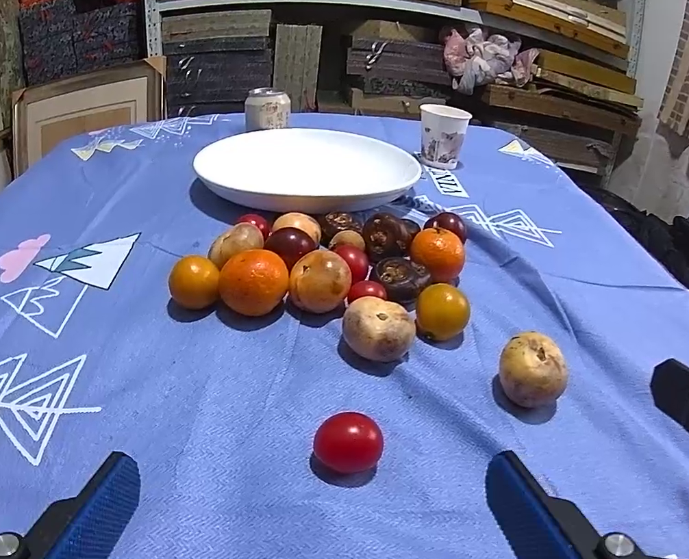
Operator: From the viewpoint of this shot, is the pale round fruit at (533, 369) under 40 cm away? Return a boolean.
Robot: True
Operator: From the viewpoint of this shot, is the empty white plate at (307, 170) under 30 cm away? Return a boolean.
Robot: False
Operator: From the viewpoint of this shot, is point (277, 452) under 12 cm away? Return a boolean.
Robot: False
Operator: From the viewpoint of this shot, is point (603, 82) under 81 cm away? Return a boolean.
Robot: False
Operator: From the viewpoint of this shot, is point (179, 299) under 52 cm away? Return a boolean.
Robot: True
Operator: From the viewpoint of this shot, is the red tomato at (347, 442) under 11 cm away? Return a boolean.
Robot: False
